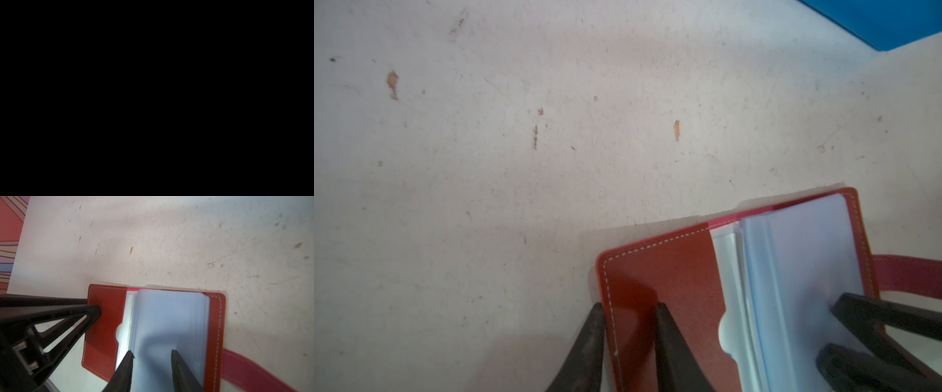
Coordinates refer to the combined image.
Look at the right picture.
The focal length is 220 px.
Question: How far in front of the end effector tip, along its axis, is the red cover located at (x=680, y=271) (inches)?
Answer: 0.6 inches

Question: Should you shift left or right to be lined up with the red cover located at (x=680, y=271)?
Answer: right

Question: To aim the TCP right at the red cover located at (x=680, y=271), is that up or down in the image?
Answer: up

